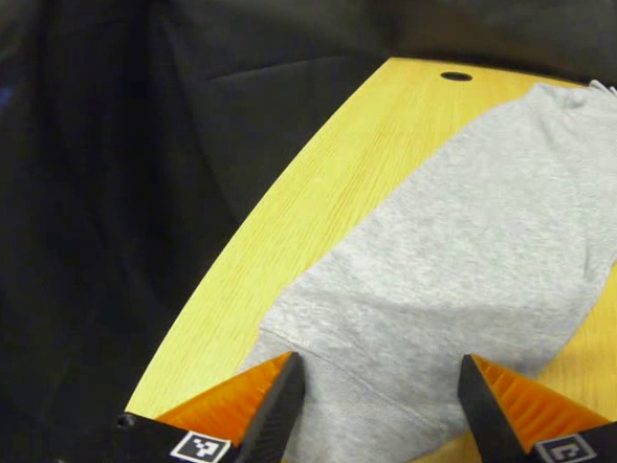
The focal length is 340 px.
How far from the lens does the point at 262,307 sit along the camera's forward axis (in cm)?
18.0

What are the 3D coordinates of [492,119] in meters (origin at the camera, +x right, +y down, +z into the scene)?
(0.197, -0.143, 0.309)

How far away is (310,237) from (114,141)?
42.7 cm

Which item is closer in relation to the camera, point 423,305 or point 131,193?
point 423,305

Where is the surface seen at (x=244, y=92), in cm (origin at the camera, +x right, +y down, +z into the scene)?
(-13.3, -29.5, 58.4)

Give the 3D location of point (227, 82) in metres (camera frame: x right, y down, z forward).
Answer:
(-0.165, -0.311, 0.562)

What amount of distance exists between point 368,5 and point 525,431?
700 millimetres

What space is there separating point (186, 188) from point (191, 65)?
264 millimetres

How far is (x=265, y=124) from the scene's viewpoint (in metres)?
0.637

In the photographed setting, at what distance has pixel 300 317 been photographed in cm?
16.7

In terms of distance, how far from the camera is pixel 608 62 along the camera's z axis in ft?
1.204

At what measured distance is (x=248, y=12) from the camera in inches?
18.72

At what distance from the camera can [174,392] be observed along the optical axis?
0.483 ft

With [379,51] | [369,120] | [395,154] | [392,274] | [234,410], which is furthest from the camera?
[379,51]

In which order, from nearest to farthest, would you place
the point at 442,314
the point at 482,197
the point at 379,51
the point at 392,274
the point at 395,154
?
the point at 442,314, the point at 392,274, the point at 482,197, the point at 395,154, the point at 379,51

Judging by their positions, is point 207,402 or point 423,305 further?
point 423,305

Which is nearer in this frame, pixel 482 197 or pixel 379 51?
pixel 482 197

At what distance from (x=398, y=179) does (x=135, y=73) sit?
474 mm

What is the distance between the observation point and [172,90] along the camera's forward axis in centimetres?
52.0

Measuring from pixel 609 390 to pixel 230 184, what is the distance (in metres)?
0.723

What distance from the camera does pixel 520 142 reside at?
0.270 m

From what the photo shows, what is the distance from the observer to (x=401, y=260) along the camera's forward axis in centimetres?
18.8

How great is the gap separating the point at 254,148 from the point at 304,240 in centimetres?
50.6
